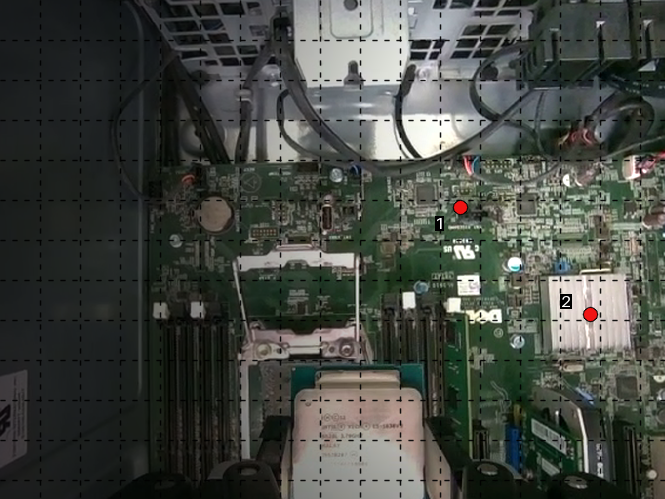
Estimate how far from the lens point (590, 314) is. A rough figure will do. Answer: Around 26 centimetres
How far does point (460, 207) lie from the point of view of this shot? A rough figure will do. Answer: Around 27 centimetres
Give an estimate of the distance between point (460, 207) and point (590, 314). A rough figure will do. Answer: Around 9 centimetres
